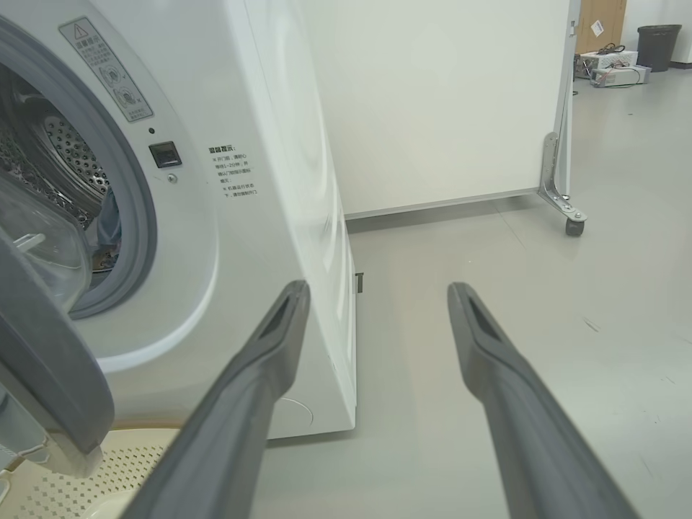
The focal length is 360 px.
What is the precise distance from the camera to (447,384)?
22.84 inches

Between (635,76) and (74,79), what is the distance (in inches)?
110.94

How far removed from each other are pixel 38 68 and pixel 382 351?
1.935ft

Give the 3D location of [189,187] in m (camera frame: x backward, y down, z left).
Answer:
(-0.320, -0.064, 0.139)

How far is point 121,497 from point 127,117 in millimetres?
529

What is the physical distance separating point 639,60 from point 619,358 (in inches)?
111.79

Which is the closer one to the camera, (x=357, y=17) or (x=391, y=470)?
(x=391, y=470)

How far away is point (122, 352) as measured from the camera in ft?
1.43

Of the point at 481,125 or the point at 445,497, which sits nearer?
the point at 445,497

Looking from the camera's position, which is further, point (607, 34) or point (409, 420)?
point (607, 34)

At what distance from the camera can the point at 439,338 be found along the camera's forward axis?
66.6 centimetres

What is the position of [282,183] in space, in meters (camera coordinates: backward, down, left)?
(-0.309, -0.066, 0.055)

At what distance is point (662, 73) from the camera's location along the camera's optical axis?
2167mm

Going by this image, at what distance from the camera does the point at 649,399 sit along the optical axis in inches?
19.37

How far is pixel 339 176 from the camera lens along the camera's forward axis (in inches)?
36.25

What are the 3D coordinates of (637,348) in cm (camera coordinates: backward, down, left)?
(-56.7, 15.1, -49.2)

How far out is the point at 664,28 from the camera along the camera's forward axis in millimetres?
2201

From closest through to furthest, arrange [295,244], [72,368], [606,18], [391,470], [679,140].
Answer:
[72,368] < [295,244] < [391,470] < [679,140] < [606,18]

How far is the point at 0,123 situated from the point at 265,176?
21.32 inches

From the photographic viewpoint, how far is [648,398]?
49.4cm

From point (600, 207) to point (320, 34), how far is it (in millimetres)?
856

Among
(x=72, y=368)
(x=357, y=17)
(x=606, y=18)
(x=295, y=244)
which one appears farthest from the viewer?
(x=606, y=18)

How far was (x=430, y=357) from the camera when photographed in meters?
0.63
